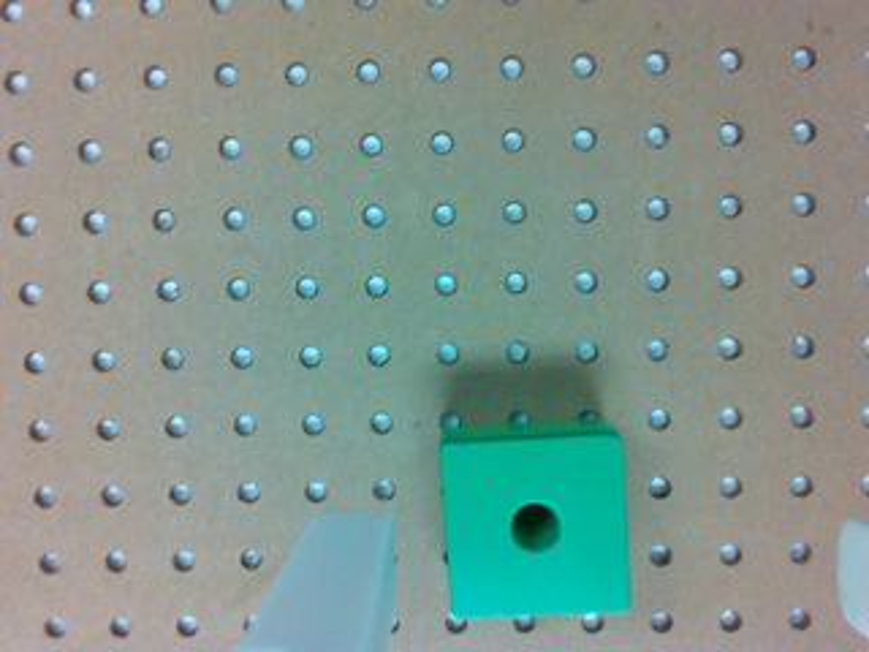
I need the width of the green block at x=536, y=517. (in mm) 59 mm
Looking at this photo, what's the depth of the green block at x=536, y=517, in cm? 29.3 cm
